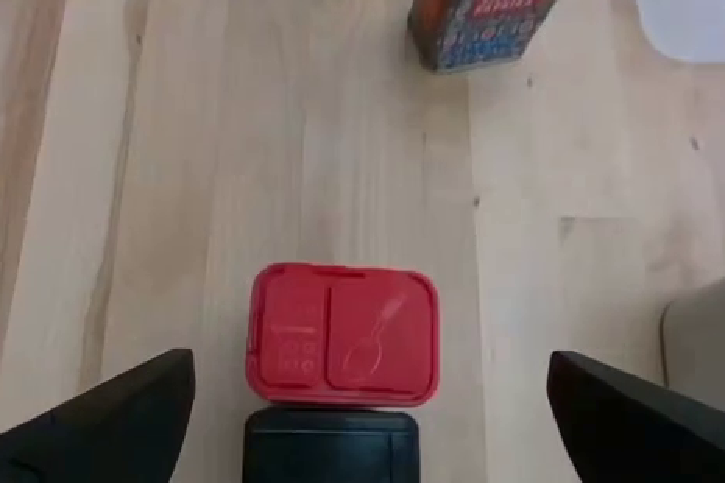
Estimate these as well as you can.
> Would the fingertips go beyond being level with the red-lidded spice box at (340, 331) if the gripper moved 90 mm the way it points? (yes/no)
Yes.
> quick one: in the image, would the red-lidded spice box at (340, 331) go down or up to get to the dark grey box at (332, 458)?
Down.
